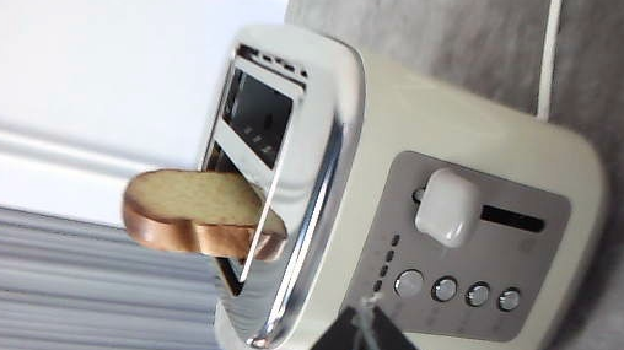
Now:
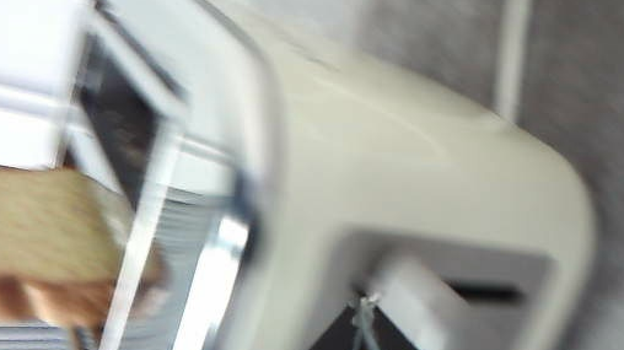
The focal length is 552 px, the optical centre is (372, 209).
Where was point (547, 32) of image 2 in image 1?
[571, 54]
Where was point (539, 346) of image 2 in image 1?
[565, 275]
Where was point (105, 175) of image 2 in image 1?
[247, 156]
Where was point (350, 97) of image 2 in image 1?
[409, 72]
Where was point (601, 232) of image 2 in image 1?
[617, 195]
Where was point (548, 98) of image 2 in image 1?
[574, 102]
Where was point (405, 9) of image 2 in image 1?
[465, 55]
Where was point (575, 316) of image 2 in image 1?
[600, 263]
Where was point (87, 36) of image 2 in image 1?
[235, 74]
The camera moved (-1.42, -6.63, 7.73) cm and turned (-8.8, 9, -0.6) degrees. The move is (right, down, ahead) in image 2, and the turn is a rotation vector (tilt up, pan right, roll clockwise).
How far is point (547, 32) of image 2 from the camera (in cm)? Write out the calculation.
In image 1: (571, 54)
Lens distortion: small
Corrected for the turn = (571, 54) rotated by (8.8, -9, 0.6) degrees = (488, -31)
Disparity in y = -31 − 32 = -63 px
Pixels from centre = -31 − 209 = -240 px
Depth = (focal length × move down − pixels from centre × move ahead) ÷ disparity = (552 × (-6.63) − (-240) × 7.73) ÷ (-63) = (-3659.76 − (-1855.2)) ÷ (-63) = -1804.56 ÷ (-63) = 28.6 cm
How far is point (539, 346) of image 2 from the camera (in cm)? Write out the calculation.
In image 1: (565, 275)
Lens distortion: small
Corrected for the turn = (565, 275) rotated by (8.8, -9, 0.6) degrees = (471, 190)
Disparity in y = 190 − 346 = -156 px
Pixels from centre = 190 − 209 = -19 px
Depth = (focal length × move down − pixels from centre × move ahead) ÷ disparity = (552 × (-6.63) − (-19) × 7.73) ÷ (-156) = (-3659.76 − (-146.87)) ÷ (-156) = -3512.89 ÷ (-156) = 22.5 cm
